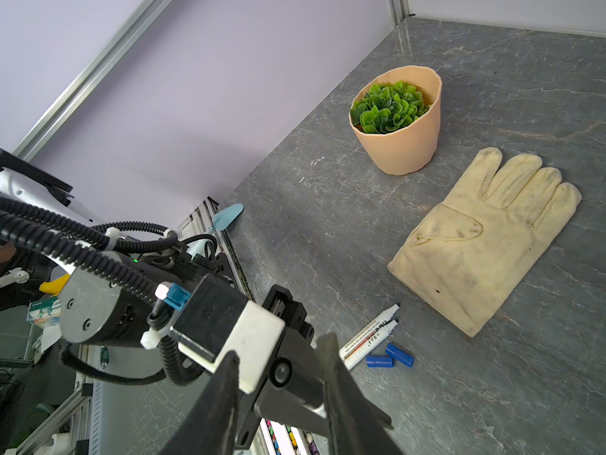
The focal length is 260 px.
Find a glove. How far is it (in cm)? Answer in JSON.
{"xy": [483, 239], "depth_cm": 35.5}
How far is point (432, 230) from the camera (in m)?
0.39
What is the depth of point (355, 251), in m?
0.45
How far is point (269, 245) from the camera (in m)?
0.56
